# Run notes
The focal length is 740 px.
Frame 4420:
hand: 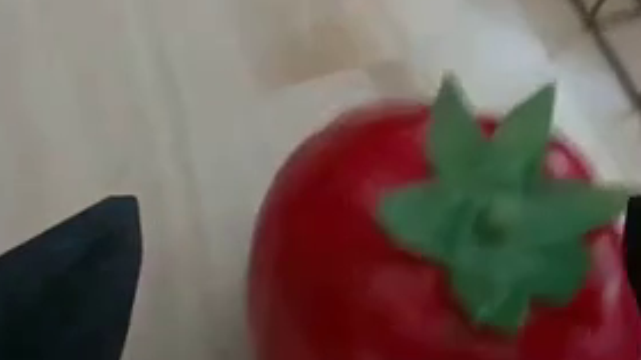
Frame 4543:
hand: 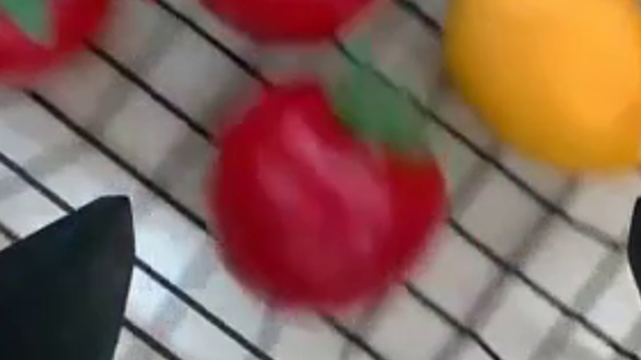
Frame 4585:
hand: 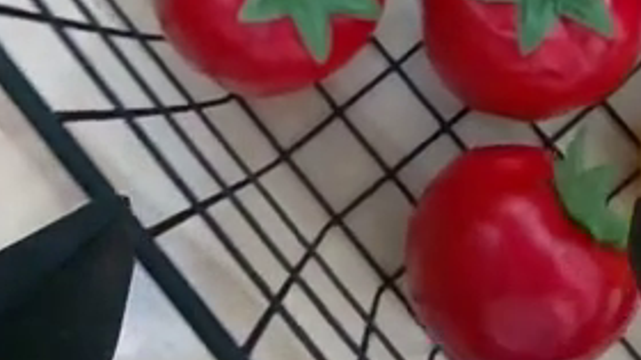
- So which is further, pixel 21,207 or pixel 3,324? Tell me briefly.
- Pixel 21,207 is the more distant one.
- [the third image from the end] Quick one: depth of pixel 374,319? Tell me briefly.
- Looks like 0.108 m.
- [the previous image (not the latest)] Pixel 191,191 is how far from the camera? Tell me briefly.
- 0.251 m.
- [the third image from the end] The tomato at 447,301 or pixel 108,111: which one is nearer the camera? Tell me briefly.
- The tomato at 447,301.
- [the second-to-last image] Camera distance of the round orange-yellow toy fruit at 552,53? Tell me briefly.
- Close to 0.197 m.
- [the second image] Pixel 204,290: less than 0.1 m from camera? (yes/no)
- No.
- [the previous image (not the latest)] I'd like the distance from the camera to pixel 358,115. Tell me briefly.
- About 0.196 m from the camera.
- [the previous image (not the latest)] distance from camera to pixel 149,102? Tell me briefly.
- Close to 0.248 m.
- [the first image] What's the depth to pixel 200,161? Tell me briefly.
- Roughly 0.172 m.
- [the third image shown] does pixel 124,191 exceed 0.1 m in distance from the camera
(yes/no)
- Yes.
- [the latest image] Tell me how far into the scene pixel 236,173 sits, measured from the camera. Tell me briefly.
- Approximately 0.264 m.
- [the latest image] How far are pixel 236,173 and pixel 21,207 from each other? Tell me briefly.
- About 0.075 m apart.
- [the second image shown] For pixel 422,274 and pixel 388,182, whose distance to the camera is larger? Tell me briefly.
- That's pixel 422,274.
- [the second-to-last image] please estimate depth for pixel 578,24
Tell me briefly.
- The camera is 0.196 m from pixel 578,24.
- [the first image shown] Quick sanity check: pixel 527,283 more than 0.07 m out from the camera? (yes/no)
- Yes.
